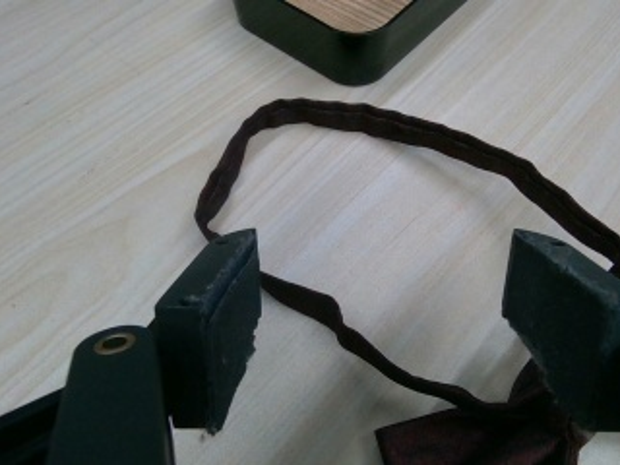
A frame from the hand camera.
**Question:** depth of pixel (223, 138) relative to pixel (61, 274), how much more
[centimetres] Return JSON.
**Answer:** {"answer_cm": 2.6}

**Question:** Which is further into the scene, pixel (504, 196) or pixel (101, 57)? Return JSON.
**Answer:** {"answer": "pixel (101, 57)"}

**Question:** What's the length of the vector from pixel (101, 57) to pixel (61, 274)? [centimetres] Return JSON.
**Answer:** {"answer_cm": 12.2}

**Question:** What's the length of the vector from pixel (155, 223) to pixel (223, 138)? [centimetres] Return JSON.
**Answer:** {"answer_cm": 5.0}

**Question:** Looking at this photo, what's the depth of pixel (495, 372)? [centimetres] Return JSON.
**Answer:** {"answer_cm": 14.0}

